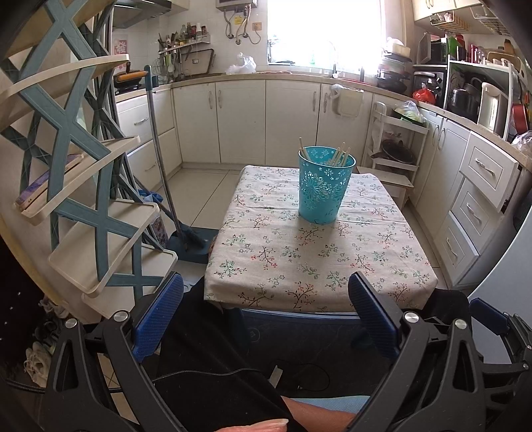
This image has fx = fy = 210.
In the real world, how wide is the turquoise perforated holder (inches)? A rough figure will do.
4
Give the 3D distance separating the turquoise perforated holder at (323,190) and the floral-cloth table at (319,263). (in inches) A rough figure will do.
6
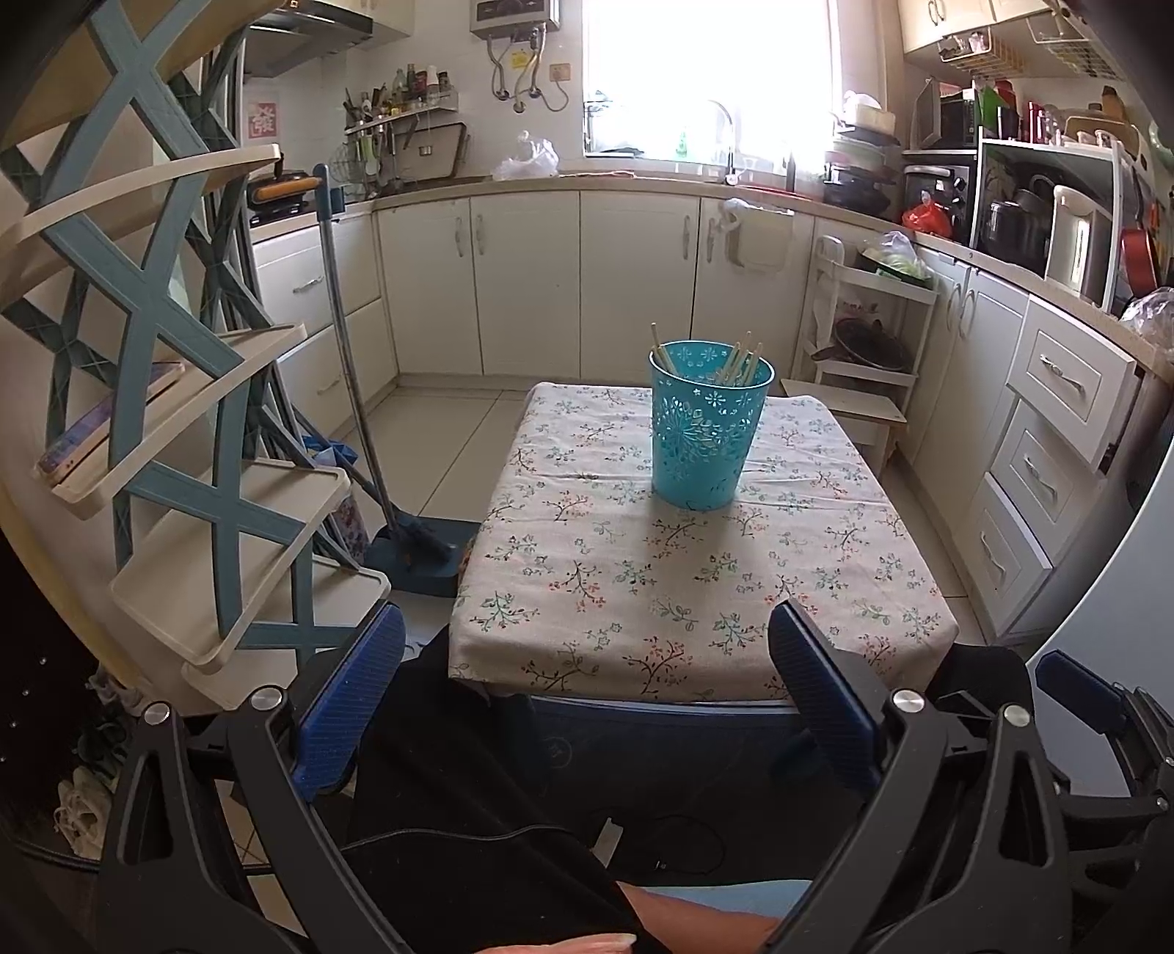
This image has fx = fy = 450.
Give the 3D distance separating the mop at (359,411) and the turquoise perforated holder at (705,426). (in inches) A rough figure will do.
21
